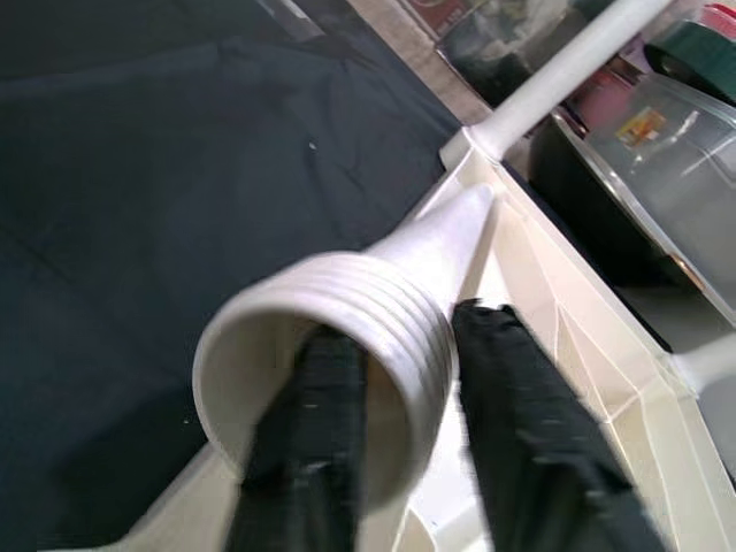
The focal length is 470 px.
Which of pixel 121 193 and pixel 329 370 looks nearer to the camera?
pixel 329 370

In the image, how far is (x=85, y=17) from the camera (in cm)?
21.3

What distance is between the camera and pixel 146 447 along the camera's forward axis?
4.60 inches

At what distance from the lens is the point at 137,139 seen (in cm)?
18.7

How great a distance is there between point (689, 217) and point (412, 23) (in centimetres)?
54.4

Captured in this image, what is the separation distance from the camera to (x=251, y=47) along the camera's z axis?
0.312 m

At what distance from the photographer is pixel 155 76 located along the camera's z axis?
222 millimetres

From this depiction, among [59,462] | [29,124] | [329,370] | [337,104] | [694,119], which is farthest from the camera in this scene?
[694,119]

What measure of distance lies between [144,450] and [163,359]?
0.097 ft

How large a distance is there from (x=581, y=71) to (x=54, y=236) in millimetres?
375

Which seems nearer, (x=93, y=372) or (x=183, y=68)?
(x=93, y=372)

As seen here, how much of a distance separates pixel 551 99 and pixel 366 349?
1.214ft

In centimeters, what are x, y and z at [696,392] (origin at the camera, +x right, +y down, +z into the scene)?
(27.3, 10.1, 38.4)

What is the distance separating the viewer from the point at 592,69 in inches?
14.27

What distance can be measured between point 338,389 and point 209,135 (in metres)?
0.190

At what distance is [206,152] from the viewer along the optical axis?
21.2 cm

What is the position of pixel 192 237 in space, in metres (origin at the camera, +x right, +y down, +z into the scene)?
(-0.067, -0.013, 0.176)

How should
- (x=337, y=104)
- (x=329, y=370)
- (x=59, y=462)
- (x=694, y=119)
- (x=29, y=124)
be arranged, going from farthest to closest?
(x=694, y=119), (x=337, y=104), (x=29, y=124), (x=59, y=462), (x=329, y=370)

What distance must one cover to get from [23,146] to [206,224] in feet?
0.206

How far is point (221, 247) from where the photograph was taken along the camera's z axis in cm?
18.3

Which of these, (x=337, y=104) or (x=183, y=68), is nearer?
(x=183, y=68)

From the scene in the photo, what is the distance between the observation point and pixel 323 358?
73mm

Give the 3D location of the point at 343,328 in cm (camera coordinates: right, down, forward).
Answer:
(-0.4, 0.9, 7.7)
